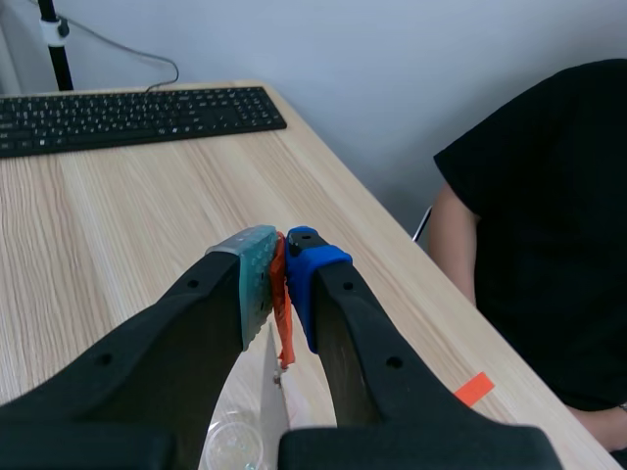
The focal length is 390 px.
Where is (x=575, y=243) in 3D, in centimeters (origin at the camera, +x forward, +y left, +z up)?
(54.3, -36.7, -1.5)

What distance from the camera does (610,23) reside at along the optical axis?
625 mm

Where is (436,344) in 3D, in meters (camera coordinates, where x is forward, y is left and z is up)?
(0.458, -0.140, -0.133)

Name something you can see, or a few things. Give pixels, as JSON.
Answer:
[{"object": "strip", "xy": [281, 313]}, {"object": "empty beaker", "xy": [236, 446]}]

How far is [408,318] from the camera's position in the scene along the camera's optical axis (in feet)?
1.552

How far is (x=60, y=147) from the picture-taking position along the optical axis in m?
0.508

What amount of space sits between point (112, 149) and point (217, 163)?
147 mm

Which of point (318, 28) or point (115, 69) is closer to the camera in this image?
point (318, 28)

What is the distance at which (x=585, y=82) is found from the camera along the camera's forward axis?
53.5 centimetres

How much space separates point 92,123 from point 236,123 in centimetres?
21.2

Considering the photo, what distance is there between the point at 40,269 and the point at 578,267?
2.239 ft

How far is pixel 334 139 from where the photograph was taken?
853 millimetres

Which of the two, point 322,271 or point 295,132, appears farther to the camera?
point 295,132

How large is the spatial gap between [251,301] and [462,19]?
0.725 meters

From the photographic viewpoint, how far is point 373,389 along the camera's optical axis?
2.38 inches

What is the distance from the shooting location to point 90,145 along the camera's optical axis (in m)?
0.526

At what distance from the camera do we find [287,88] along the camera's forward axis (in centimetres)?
78.4

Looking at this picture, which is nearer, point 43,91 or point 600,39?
point 600,39
